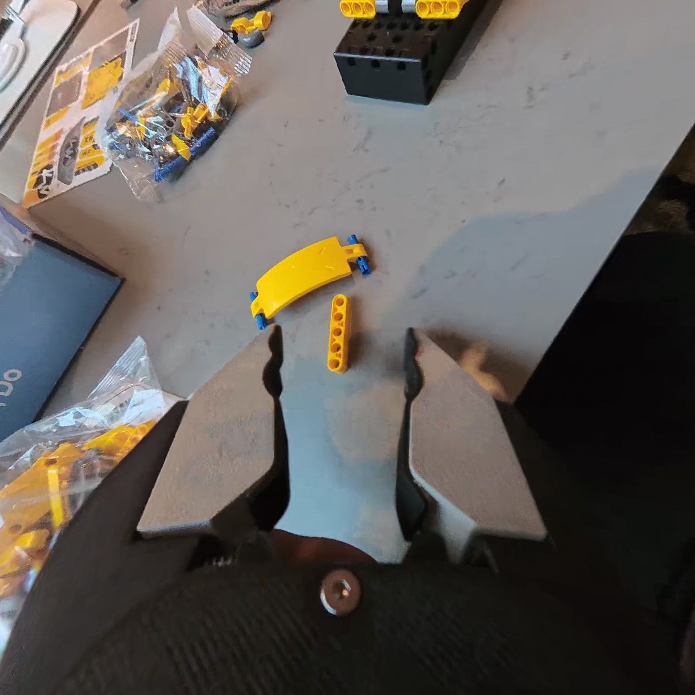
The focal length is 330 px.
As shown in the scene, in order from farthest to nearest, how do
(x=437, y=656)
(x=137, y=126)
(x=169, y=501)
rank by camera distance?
1. (x=137, y=126)
2. (x=169, y=501)
3. (x=437, y=656)

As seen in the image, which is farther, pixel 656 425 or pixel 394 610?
pixel 656 425

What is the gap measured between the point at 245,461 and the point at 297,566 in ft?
0.093

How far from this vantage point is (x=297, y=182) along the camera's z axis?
8.33 inches

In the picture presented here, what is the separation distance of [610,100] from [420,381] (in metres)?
0.166

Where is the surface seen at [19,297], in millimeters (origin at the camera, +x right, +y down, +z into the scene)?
(-195, -29, 197)

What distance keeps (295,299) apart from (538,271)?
0.113 meters

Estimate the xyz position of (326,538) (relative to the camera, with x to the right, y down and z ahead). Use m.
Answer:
(-0.010, 0.087, 0.146)

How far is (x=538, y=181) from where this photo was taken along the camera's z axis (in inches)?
6.23

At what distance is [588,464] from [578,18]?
238 mm

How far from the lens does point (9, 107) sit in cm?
40.0

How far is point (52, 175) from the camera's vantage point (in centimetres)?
32.6

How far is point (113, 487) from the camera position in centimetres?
6.7

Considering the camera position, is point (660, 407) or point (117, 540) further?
point (660, 407)

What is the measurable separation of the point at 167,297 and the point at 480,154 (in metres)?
0.206

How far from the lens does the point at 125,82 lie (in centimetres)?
26.4

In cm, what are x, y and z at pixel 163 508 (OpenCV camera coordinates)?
(-3.6, 3.2, 6.4)

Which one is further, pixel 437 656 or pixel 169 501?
pixel 169 501

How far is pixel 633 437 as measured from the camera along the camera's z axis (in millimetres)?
191

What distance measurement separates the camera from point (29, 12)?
1.496 feet

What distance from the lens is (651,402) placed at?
0.191 m

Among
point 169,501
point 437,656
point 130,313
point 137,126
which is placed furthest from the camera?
point 137,126

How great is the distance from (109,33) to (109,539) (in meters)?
0.520
